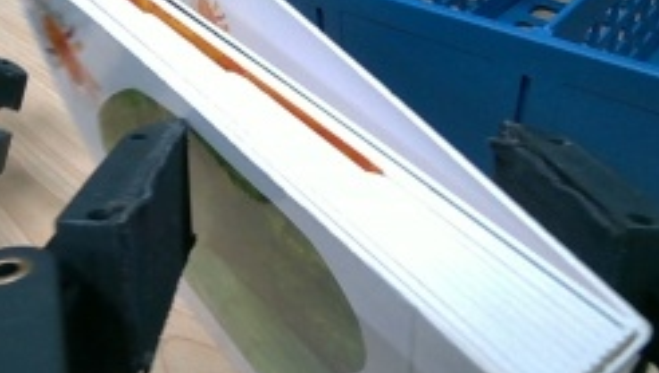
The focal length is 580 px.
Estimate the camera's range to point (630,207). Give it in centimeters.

8.2 cm

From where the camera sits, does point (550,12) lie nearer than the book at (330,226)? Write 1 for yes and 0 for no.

0

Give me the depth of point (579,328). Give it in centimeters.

7.0 cm

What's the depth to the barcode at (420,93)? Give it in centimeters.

I don't see any barcode in this image.

